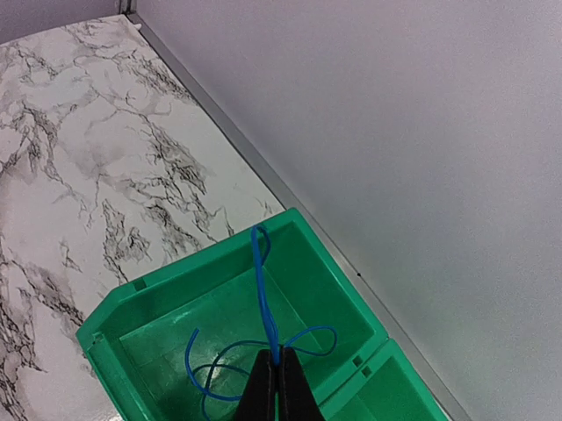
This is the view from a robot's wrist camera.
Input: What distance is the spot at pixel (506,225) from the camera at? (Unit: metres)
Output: 0.183 m
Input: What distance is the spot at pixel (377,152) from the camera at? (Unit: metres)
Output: 0.250 m
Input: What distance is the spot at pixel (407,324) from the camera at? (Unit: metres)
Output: 0.297 m
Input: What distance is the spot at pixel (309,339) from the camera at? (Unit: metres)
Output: 0.249 m
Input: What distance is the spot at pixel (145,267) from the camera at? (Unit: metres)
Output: 0.240 m
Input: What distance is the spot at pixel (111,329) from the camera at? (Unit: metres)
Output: 0.171 m
